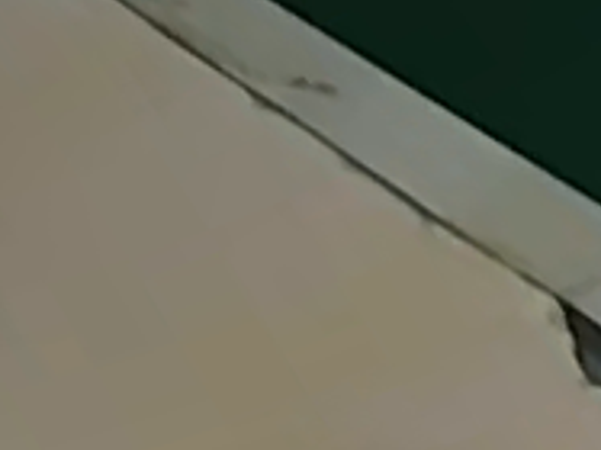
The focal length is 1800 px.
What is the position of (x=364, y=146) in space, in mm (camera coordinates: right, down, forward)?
(23, -28, 634)

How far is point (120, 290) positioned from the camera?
0.60 meters

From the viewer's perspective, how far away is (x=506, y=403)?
0.54m

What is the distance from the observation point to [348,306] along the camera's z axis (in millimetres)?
583

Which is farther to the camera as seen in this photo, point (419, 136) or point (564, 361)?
point (419, 136)

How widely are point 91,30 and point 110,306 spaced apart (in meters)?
0.17

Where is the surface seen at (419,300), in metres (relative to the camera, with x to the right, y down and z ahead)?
(0.038, 0.024, 0.578)

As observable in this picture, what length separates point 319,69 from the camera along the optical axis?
25.90 inches

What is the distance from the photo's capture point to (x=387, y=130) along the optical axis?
63.6cm

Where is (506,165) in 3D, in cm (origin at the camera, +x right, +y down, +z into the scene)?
(7.0, -2.0, 61.6)

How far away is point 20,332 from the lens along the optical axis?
1.929ft

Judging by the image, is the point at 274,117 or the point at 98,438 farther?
the point at 274,117

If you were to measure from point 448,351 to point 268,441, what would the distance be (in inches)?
2.57

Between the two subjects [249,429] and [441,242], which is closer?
[249,429]

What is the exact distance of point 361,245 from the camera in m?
0.60

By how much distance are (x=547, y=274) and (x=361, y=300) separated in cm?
6.0

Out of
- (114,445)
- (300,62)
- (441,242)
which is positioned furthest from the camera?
(300,62)

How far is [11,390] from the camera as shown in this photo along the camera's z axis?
0.57m

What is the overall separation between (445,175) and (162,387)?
0.13 meters

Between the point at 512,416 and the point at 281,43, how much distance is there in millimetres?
198

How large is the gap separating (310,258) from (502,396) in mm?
93

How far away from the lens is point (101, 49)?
72.1 centimetres

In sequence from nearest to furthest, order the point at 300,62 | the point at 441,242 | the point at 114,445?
the point at 114,445 → the point at 441,242 → the point at 300,62
